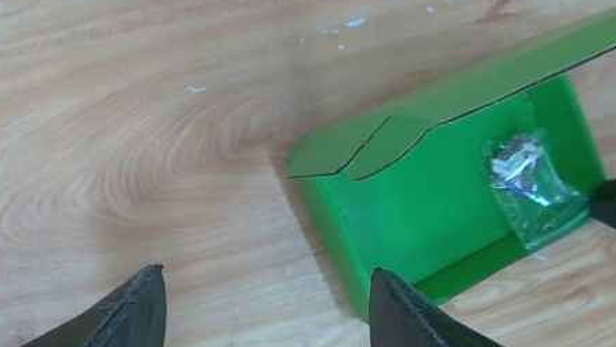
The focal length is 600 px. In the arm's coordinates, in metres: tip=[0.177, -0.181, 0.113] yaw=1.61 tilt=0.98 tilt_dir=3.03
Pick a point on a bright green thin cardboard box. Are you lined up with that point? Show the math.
Bright green thin cardboard box: pixel (384, 221)
Spot straight below the gripper: (211, 268)
Error right in the image ≈ 0.078 m
Error up in the image ≈ 0.021 m
Image right, in the arm's axes = (cos(yaw), sin(yaw)) = (cos(1.61), sin(1.61)) = (-0.039, 0.999)
Image up, in the arm's axes = (-sin(yaw), cos(yaw)) = (-0.999, -0.039)
Move = error right × image right + error up × image up = 0.078 × (-0.039, 0.999) + 0.021 × (-0.999, -0.039) = (-0.024, 0.077) m
Target = tip + move = (0.177, -0.181) + (-0.024, 0.077) = (0.153, -0.104) m
Length of the move = √((-0.024)² + 0.077²) = 0.081 m
Lined up (within 0.02 m)? 0.081 ≥ 0.02, so no
